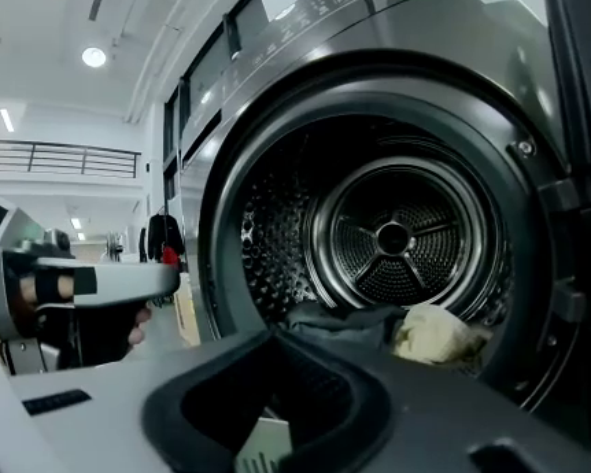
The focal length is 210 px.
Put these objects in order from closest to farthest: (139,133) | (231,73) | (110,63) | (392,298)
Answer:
(231,73)
(392,298)
(110,63)
(139,133)

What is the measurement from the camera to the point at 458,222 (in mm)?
493

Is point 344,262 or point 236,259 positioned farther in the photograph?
point 344,262

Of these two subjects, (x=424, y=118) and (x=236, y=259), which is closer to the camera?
(x=424, y=118)

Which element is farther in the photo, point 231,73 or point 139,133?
point 139,133

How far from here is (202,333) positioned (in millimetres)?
366

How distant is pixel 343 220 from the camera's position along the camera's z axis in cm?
70.4

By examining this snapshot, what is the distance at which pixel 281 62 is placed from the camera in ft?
0.674

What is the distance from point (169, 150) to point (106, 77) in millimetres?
2546

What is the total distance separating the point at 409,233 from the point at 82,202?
19.600ft

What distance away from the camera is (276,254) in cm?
61.3

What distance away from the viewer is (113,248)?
3153mm

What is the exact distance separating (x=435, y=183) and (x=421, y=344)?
455mm

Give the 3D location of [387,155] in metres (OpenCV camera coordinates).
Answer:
(0.278, -0.238, 0.575)

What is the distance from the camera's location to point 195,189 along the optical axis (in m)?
0.345

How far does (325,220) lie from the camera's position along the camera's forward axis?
0.718 meters

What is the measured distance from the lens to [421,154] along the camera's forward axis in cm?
51.6

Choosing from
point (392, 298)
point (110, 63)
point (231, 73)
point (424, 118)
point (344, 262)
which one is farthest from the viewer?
point (110, 63)

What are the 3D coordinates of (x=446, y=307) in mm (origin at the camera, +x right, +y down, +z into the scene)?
(414, 195, 498)

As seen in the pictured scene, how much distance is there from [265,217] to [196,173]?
0.854 feet

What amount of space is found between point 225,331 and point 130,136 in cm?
650.9

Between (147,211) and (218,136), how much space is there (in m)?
4.713

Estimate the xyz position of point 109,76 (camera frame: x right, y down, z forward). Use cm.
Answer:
(-422.9, -374.0, 287.2)
